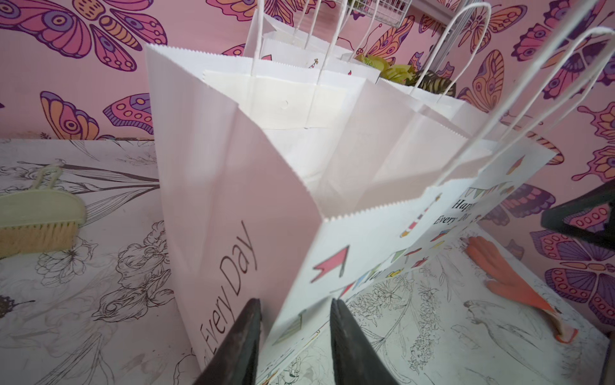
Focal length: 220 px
**Question:** depth from camera for the tan hand brush at (41, 214)
Report lengths in centimetres. Roughly is fine. Spell it out.
**Answer:** twenty-nine centimetres

**Question:** Lateral offset, tool tip to the tan hand brush at (41, 214), in centimetres? Roughly is fine. Spell it out.
**Answer:** thirty-five centimetres left

